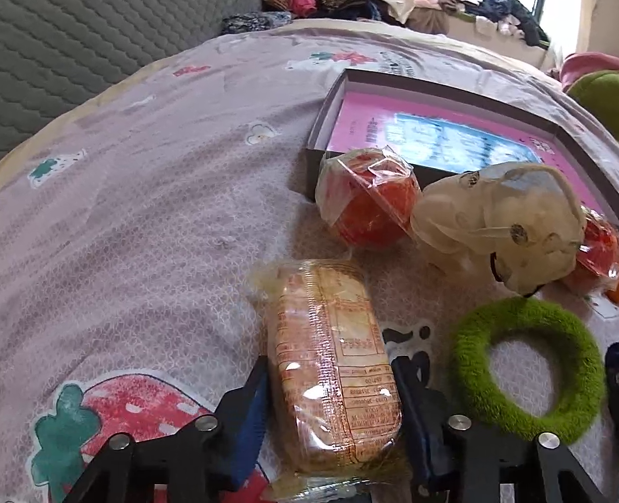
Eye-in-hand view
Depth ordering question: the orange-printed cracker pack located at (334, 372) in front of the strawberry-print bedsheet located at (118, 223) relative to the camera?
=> Yep.
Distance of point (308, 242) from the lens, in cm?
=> 16 cm.
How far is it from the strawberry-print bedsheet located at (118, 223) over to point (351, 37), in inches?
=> 30 in.
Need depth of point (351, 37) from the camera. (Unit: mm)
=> 647 mm.
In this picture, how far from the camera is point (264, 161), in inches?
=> 9 in.
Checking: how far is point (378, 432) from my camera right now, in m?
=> 0.08 m.
